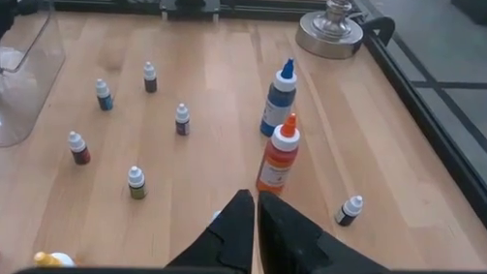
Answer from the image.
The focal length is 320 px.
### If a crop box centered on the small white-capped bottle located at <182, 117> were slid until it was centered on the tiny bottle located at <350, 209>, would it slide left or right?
Right.

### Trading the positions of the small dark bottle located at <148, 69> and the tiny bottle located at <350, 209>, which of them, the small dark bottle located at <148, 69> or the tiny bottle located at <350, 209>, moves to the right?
The small dark bottle.

